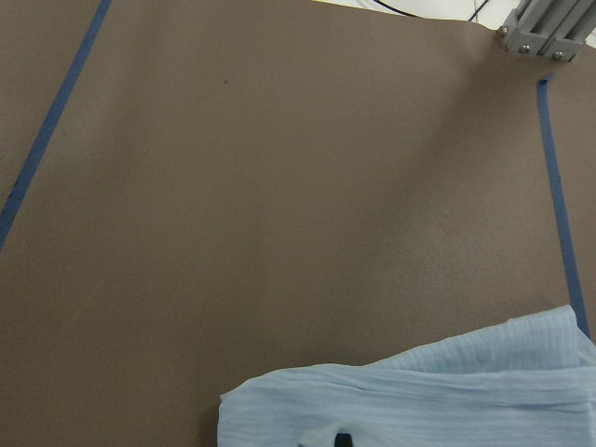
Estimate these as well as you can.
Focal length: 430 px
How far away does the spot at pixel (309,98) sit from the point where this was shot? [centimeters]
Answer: 36.1
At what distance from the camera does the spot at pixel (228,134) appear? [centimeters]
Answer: 33.8
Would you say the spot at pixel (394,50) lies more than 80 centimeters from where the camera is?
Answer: No.
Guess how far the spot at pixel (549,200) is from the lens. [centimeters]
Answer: 34.2
